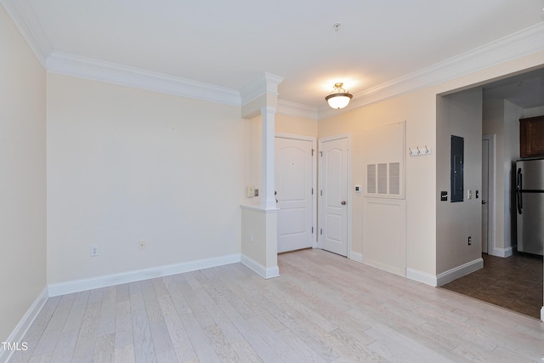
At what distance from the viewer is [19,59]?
2.10 meters

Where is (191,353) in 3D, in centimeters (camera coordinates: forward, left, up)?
(189, 61, -130)

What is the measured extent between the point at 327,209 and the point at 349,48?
2820mm

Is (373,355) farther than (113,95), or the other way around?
(113,95)

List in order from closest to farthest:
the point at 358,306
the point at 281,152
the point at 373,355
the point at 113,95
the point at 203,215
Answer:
the point at 373,355
the point at 358,306
the point at 113,95
the point at 203,215
the point at 281,152

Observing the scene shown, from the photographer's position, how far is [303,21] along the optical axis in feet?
7.26

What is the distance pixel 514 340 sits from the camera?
2.01m

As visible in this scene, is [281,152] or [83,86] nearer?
[83,86]

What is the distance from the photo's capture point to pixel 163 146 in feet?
11.3

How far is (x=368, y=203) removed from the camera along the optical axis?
12.8ft

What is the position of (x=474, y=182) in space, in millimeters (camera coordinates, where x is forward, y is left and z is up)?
(3662, -2973, -12)

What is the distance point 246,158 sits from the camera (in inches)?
162

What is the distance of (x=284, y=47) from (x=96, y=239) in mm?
3124

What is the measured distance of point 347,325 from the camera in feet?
7.36

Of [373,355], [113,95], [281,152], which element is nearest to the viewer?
[373,355]

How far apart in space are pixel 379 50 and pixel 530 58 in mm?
1350

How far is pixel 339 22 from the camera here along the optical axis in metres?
2.22

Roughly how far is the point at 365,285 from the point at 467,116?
8.95 ft

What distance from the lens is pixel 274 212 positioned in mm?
3479

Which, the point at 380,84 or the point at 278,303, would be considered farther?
the point at 380,84

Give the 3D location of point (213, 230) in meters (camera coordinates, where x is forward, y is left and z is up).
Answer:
(3.82, 0.89, -0.75)

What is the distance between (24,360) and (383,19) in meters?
3.87

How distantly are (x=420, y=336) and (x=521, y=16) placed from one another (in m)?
2.83
